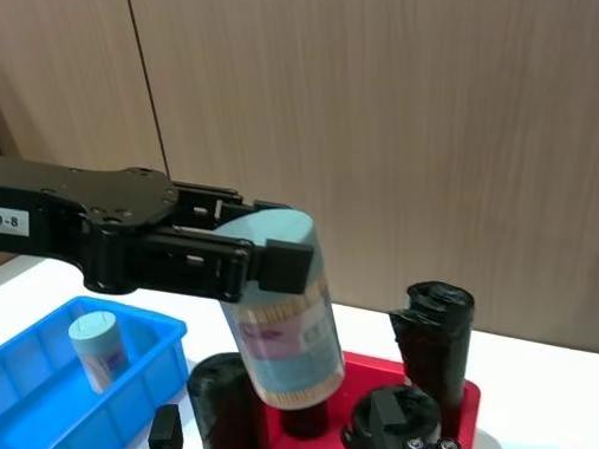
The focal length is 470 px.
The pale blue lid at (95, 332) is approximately 4.7 centimetres in width.
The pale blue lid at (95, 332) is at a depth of 47.6 centimetres.
